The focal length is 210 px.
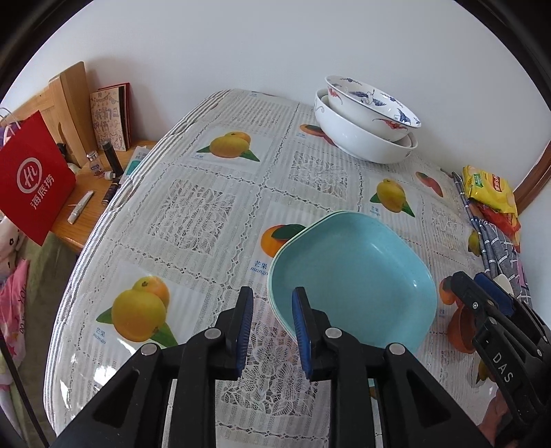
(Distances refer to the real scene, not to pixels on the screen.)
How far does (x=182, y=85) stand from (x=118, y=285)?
0.488 m

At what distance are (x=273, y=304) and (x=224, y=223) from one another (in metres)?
0.104

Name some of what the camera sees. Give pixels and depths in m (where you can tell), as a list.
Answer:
- blue-and-red patterned bowl (372,107)
- larger white bowl (358,141): 0.259 m
- table (193,206): 0.215 m

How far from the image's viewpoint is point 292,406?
5.34 inches

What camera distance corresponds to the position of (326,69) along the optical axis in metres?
0.320

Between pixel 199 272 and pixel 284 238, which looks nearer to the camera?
pixel 199 272

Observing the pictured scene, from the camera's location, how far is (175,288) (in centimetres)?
17.0

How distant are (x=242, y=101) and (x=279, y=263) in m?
0.358

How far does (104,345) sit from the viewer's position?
0.127m

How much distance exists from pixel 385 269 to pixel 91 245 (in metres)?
0.316

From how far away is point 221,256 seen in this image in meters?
0.193

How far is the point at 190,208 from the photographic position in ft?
0.700

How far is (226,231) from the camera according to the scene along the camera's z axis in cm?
20.7

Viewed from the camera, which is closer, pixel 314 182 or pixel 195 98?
pixel 314 182

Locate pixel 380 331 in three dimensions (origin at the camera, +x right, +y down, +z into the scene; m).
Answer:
(0.100, 0.084, 0.164)

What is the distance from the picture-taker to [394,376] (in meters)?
0.051

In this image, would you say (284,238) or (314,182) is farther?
(314,182)

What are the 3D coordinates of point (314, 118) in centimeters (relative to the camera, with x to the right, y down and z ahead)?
(8.4, -23.9, 36.3)
